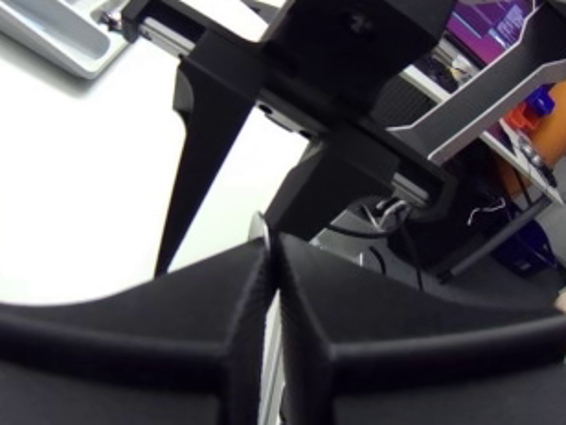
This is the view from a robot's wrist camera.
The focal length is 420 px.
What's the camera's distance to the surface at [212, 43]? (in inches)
Roughly 5.5 inches

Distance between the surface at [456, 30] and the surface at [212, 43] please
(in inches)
Roughly 74.0 inches

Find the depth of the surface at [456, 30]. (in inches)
Roughly 65.1 inches

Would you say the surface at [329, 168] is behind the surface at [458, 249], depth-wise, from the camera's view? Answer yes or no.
No

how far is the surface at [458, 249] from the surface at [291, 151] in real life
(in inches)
Roughly 57.9 inches

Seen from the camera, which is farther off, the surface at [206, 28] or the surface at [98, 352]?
The surface at [206, 28]

